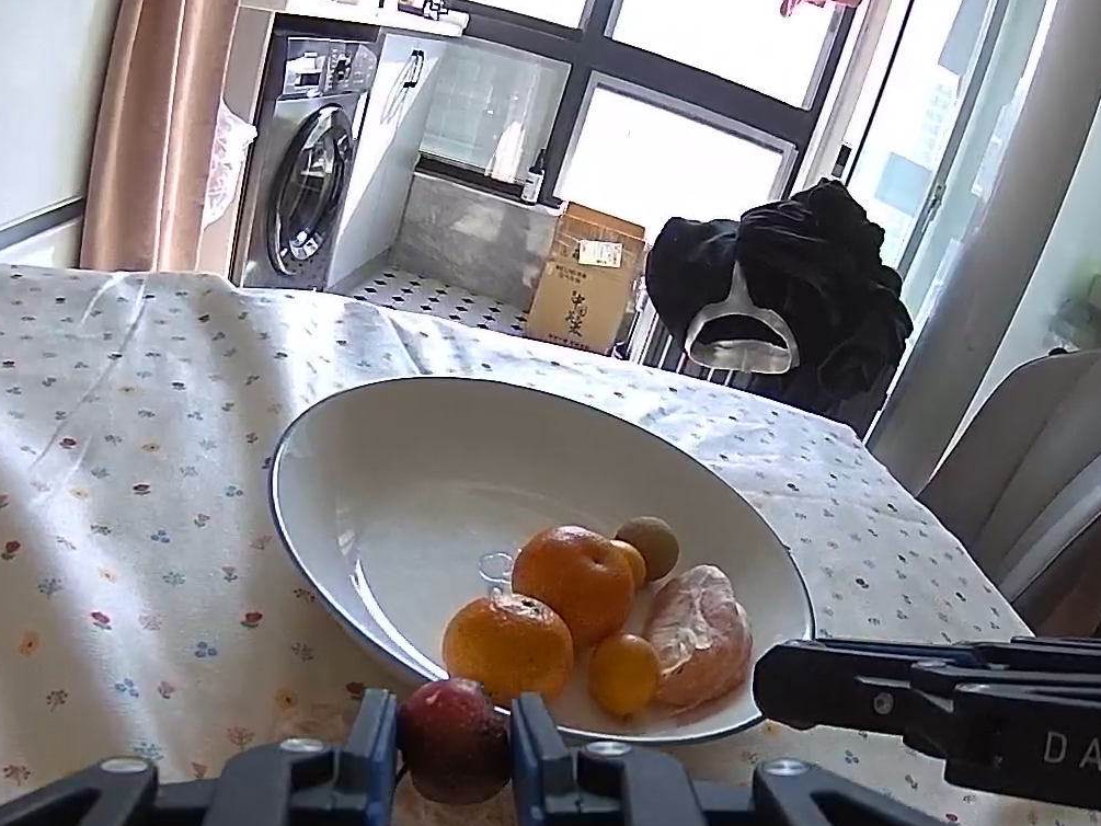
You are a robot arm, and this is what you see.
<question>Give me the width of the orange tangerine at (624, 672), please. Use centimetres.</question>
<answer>2.4 centimetres</answer>
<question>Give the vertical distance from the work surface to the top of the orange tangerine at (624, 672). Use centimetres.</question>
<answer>2.7 centimetres</answer>
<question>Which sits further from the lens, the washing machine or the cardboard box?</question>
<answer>the cardboard box</answer>
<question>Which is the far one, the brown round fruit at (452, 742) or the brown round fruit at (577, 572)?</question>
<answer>the brown round fruit at (577, 572)</answer>
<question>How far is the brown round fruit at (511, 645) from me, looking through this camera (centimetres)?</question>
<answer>23.3 centimetres</answer>
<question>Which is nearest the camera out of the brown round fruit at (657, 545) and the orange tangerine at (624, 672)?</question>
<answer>the orange tangerine</answer>
